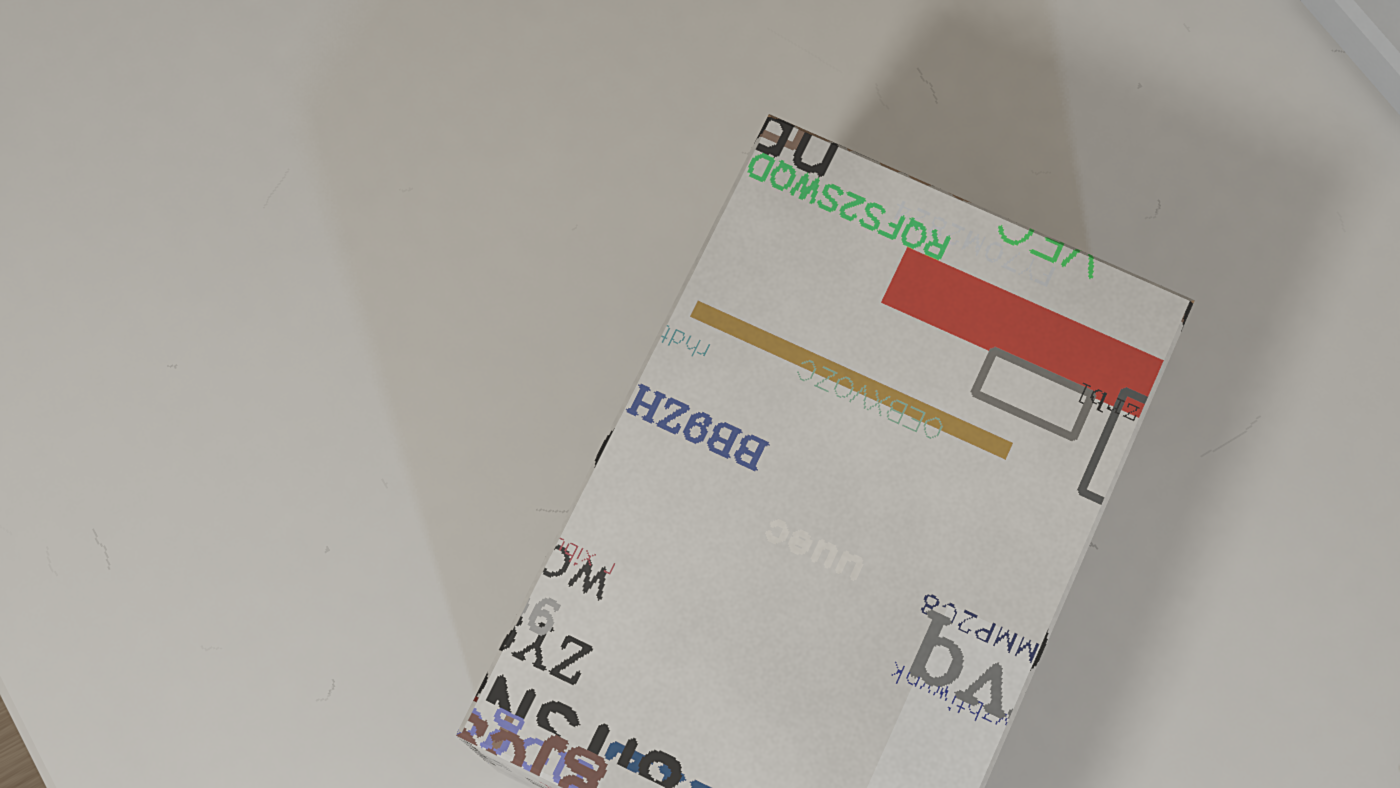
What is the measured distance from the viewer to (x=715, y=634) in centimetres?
31.1

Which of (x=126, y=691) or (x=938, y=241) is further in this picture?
(x=126, y=691)

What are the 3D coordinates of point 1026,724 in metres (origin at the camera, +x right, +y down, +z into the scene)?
(0.061, 0.062, 0.374)

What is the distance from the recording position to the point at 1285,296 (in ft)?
1.300

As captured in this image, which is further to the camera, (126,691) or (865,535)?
(126,691)

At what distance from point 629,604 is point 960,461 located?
0.188ft

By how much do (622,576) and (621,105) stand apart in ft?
0.421

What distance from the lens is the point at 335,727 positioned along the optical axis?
374mm

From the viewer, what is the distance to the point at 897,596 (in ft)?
1.026

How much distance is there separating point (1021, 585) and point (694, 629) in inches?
2.03

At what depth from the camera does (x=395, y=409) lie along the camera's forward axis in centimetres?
39.1

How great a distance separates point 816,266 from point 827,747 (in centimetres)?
7.8

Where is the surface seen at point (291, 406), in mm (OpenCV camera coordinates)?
(-80, 2, 391)

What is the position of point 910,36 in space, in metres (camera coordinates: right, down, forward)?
(0.043, -0.073, 0.412)

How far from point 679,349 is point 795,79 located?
0.346 ft

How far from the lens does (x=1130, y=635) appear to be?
37.8cm

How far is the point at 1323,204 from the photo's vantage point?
40.2cm

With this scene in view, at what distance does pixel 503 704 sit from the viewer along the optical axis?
30.8 centimetres

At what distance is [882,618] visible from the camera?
31.2 cm

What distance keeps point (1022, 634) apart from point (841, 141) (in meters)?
0.131

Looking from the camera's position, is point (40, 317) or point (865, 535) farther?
point (40, 317)
